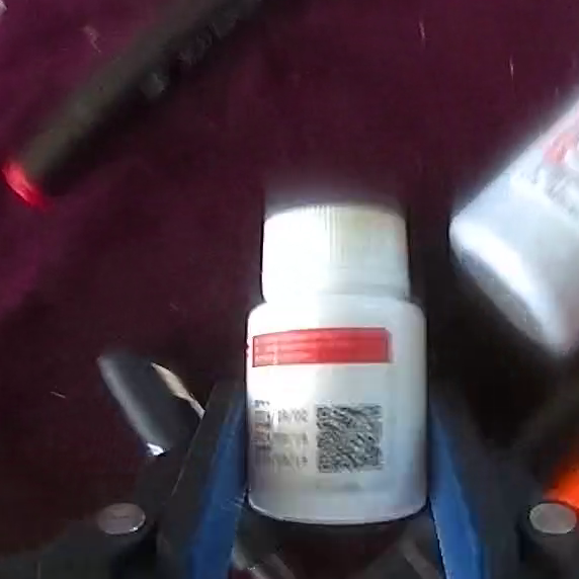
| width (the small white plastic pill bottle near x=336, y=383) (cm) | 3.2 |
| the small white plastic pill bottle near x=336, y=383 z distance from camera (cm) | 10.2 |
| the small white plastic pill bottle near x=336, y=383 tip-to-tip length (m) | 0.057 |
